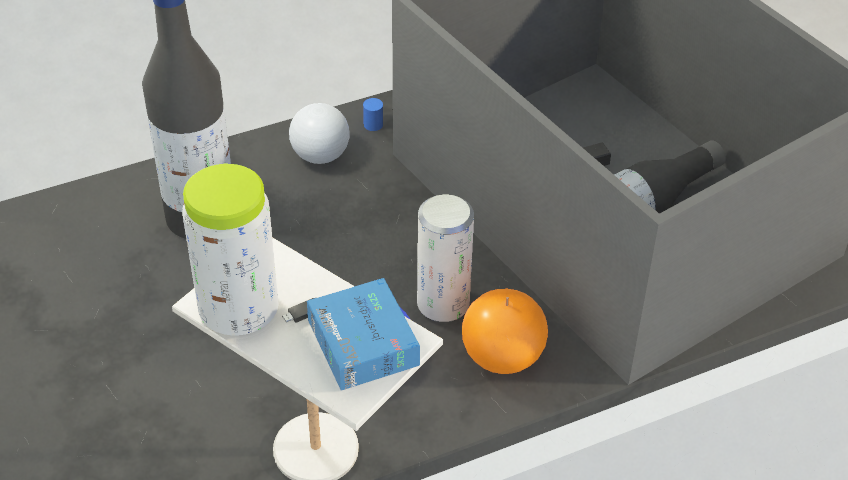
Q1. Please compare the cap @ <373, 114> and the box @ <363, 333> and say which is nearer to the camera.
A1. box

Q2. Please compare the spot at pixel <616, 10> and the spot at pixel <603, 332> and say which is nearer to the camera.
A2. spot at pixel <603, 332>

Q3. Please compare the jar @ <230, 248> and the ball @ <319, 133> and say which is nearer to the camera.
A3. jar

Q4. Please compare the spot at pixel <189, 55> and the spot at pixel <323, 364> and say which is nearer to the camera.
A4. spot at pixel <323, 364>

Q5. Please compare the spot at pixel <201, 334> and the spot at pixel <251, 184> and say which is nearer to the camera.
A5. spot at pixel <251, 184>

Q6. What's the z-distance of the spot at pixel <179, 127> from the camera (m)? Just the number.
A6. 1.36

